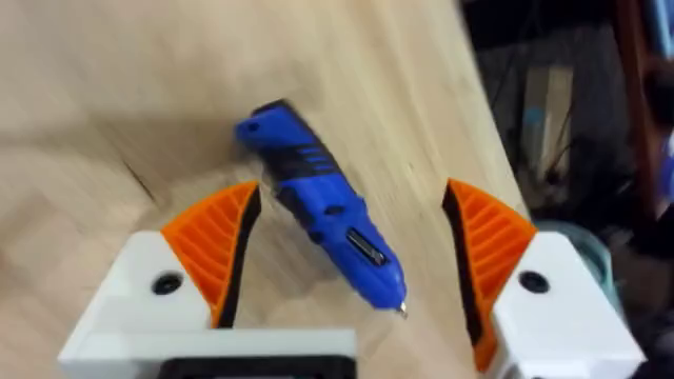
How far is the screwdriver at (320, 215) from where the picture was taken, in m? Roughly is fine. 0.28m
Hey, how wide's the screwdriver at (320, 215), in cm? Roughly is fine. 5cm
